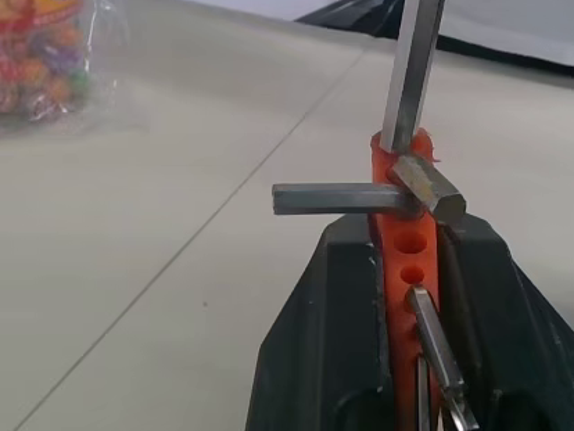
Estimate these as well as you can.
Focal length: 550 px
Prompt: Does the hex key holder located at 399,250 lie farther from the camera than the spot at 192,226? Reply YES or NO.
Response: NO.

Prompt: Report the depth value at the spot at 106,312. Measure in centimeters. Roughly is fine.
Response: It's roughly 28 centimeters from the lens.

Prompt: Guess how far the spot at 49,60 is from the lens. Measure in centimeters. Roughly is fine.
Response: It's roughly 40 centimeters from the lens.

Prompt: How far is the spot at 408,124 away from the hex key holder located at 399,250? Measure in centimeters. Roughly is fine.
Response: Around 2 centimeters, point to point.

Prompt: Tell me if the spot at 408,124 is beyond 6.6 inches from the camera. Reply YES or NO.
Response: NO.

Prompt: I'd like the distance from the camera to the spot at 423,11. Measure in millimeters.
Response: Maybe 75 millimeters.

